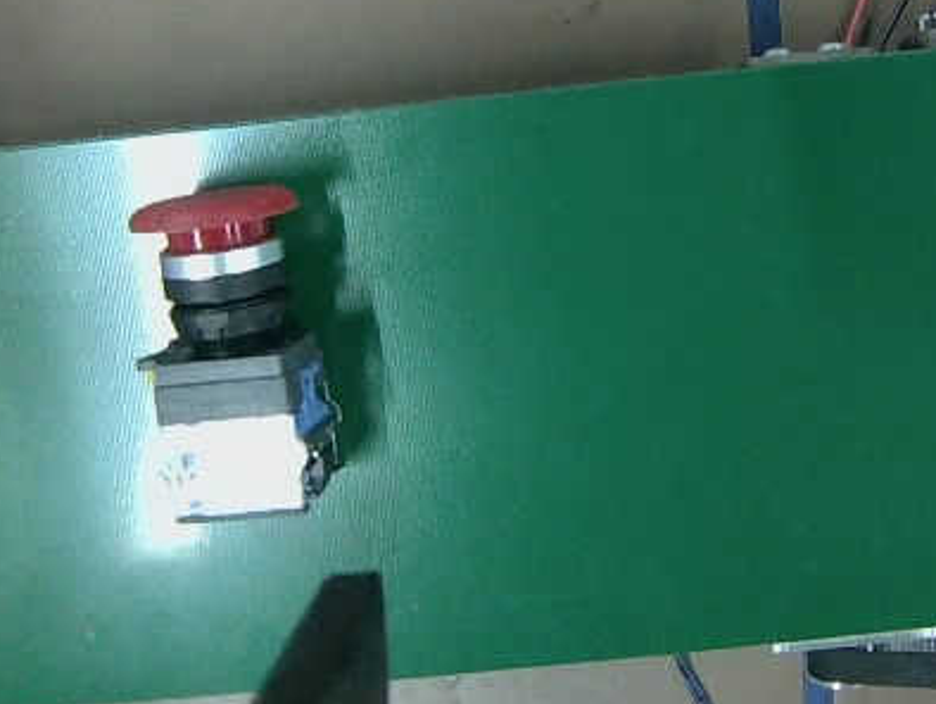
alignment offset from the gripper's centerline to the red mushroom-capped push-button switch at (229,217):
Left by 11.2 cm, then up by 4.1 cm.
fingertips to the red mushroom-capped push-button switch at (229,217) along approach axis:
11.5 cm.
